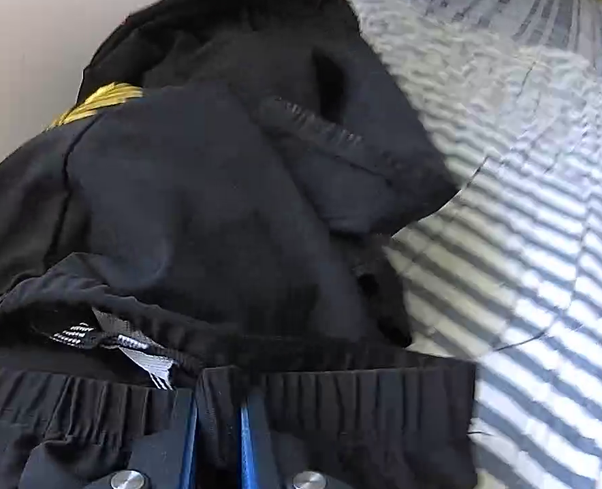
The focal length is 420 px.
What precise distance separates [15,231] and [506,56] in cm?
52.3

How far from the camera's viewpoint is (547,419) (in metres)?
0.170

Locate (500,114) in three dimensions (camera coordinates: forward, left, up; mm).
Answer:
(339, -189, 122)

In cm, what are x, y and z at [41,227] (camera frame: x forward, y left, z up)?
(15.6, 11.2, 1.0)

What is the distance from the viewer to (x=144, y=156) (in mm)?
159

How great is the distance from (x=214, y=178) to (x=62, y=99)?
1.063 feet

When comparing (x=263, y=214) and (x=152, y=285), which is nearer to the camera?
(x=152, y=285)

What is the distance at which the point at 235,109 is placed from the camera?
0.576ft

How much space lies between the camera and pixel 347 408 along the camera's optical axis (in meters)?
0.121

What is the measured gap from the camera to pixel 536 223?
254 mm

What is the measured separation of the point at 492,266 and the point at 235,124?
6.60 inches

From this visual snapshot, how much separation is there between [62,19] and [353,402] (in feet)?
1.404

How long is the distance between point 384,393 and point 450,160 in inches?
8.66

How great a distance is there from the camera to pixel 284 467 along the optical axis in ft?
0.252

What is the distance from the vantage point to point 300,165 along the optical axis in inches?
6.98

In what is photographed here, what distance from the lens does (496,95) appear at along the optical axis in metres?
0.361

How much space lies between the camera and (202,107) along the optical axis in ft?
0.571

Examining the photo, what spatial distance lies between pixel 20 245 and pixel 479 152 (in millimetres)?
313

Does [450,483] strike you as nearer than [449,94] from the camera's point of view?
Yes

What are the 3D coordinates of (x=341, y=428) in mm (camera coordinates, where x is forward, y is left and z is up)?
(119, -14, -56)

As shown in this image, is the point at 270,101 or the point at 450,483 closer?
the point at 450,483

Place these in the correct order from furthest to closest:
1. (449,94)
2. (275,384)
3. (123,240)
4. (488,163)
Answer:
(449,94), (488,163), (123,240), (275,384)

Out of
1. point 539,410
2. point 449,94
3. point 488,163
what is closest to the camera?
point 539,410
